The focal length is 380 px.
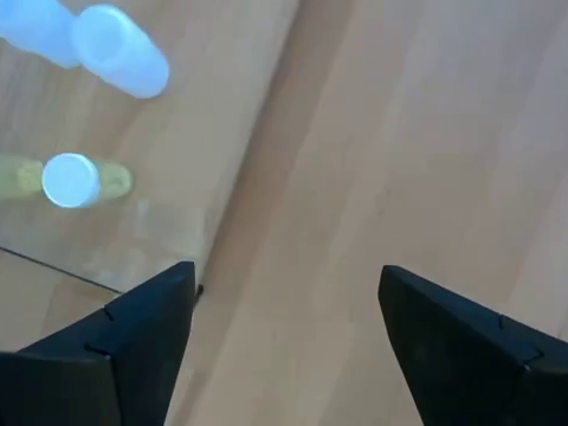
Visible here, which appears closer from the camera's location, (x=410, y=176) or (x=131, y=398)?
(x=131, y=398)

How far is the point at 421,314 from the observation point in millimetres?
84

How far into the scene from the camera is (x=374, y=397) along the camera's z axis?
0.307 m

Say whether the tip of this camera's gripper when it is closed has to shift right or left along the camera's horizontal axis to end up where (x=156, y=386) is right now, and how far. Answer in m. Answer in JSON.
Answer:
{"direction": "left", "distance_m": 0.026}

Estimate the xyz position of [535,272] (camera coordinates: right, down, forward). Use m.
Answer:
(0.189, 0.045, 0.301)

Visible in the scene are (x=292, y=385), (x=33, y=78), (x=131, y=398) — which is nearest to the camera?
(x=131, y=398)

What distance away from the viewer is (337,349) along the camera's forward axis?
302 mm

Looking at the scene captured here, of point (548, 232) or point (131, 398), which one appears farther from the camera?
point (548, 232)

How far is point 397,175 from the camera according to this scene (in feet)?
0.951

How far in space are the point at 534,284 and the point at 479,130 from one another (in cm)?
12.4

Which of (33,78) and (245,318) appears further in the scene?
(245,318)

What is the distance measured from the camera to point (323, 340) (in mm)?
301

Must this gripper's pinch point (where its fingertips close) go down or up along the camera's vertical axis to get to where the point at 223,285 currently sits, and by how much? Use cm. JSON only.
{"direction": "down", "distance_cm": 3.6}

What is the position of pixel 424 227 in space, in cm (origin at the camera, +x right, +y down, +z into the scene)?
(10.4, 1.1, 29.4)

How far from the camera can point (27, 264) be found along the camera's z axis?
28.5 centimetres

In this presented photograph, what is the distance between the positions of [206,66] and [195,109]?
27 mm

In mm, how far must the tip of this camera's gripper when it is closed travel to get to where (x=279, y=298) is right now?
192

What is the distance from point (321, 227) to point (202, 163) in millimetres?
103

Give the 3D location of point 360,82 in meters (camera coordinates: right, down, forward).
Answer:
(0.054, -0.094, 0.282)

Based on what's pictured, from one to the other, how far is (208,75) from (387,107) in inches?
5.18

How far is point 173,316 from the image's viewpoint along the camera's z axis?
3.11 inches

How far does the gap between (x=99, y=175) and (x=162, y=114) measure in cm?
5.9

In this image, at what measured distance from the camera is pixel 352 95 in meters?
0.282

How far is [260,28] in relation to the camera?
232 mm

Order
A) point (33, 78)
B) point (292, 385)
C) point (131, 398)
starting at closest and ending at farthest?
1. point (131, 398)
2. point (33, 78)
3. point (292, 385)

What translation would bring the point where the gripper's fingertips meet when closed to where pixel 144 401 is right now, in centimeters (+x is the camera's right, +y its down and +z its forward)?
(-2.6, 1.4, -4.4)

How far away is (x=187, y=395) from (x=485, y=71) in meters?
0.334
